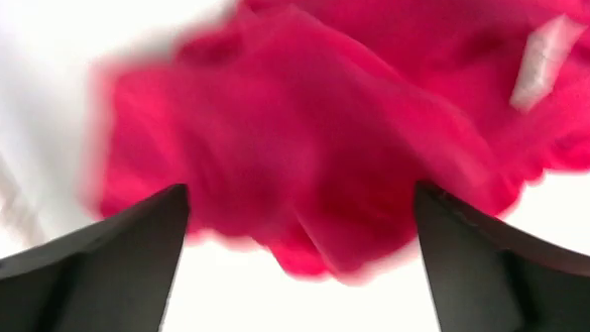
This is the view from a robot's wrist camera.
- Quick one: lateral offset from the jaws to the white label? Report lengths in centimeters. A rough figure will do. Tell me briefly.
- Best guess: 10 centimetres to the right.
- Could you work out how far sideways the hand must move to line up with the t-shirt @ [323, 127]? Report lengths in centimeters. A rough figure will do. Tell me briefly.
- 1 centimetre to the right.
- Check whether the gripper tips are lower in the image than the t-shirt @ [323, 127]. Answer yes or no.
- Yes.
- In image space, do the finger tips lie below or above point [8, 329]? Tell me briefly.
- In the camera image, the finger tips are above point [8, 329].
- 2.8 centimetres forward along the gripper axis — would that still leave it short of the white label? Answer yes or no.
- Yes.
